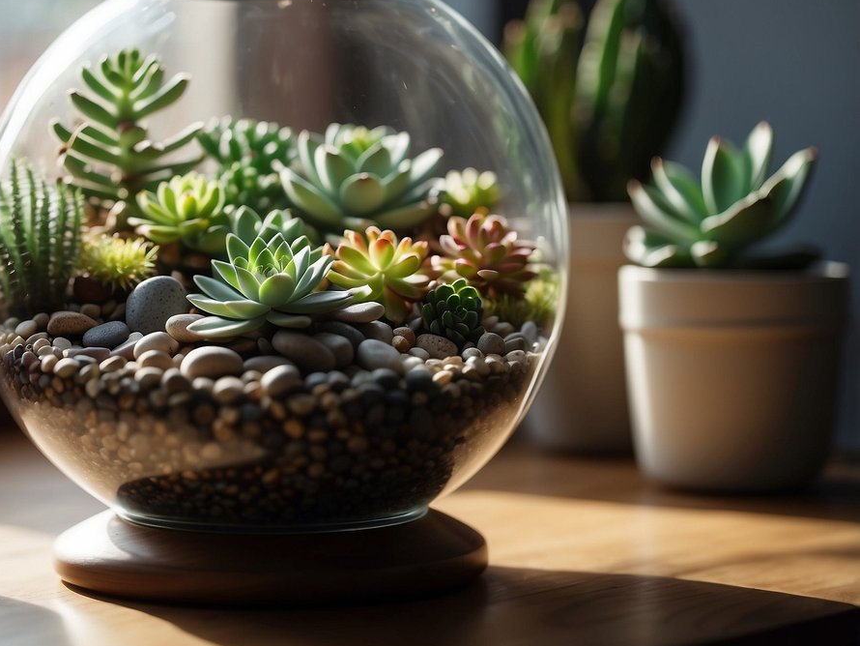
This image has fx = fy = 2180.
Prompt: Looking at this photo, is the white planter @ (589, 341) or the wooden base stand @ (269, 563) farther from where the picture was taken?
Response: white planter

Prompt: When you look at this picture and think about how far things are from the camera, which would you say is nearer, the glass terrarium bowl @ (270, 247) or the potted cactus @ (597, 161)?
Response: glass terrarium bowl

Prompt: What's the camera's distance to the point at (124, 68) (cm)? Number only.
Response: 88.6

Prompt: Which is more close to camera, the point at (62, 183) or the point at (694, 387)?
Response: point at (62, 183)

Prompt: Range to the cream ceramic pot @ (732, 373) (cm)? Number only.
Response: 104.1

